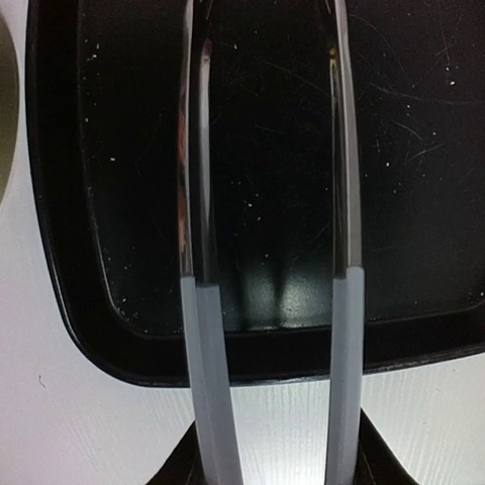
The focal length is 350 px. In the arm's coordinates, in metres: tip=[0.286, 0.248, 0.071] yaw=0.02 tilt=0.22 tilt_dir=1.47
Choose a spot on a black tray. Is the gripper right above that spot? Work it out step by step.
Black tray: at (456, 76)
Spot straight below the gripper: (277, 312)
Error right in the image ≈ 0.087 m
Error up in the image ≈ 0.115 m
Image right, in the arm's axes = (cos(yaw), sin(yaw)) = (cos(0.02), sin(0.02)) = (1.000, 0.020)
Image up, in the arm's axes = (-sin(yaw), cos(yaw)) = (-0.020, 1.000)
Move = error right × image right + error up × image up = 0.087 × (1.000, 0.020) + 0.115 × (-0.020, 1.000) = (0.085, 0.117) m
Target = tip + move = (0.286, 0.248) + (0.085, 0.117) = (0.371, 0.365) m
Distance to move = √(0.085² + 0.117²) = 0.145 m
Lined up (within 0.02 m)? 0.145 ≥ 0.02, so no
